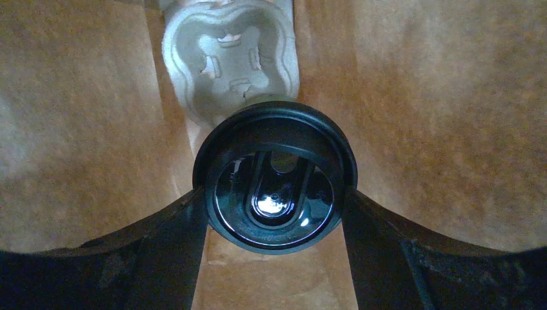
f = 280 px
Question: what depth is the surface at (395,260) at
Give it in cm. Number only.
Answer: 8.0

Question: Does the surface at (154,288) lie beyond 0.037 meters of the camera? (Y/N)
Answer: Y

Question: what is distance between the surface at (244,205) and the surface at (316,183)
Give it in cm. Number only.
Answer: 3.8

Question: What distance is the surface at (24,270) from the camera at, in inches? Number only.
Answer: 1.7

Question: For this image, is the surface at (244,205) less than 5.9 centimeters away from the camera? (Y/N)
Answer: N

